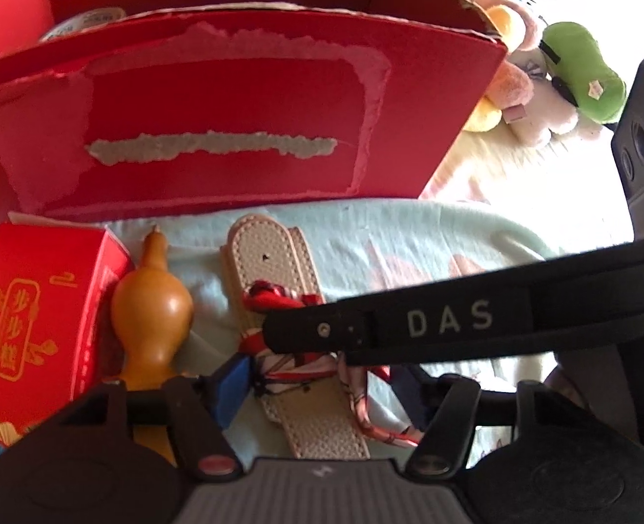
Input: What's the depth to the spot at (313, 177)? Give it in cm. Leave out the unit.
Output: 18.3
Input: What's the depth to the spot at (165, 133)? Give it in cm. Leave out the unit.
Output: 13.5
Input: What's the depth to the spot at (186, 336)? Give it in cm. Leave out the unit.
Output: 15.8
